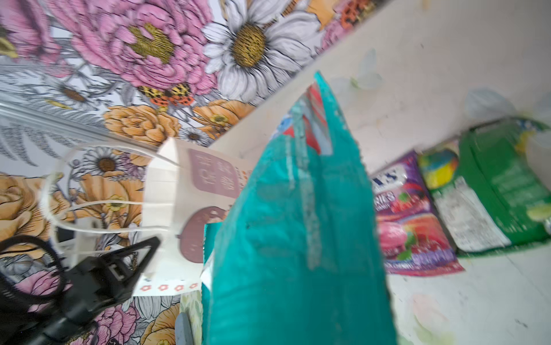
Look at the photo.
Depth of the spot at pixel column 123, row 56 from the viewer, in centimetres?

47 cm from the camera.

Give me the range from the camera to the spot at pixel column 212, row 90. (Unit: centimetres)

About 59 cm from the camera.

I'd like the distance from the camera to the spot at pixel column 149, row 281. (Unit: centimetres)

Roughly 30 cm from the viewpoint.

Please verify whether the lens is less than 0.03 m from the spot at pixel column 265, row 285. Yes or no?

no

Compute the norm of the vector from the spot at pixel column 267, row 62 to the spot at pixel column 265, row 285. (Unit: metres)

Looks like 0.55 m.

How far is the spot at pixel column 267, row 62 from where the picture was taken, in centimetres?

51 cm, roughly.

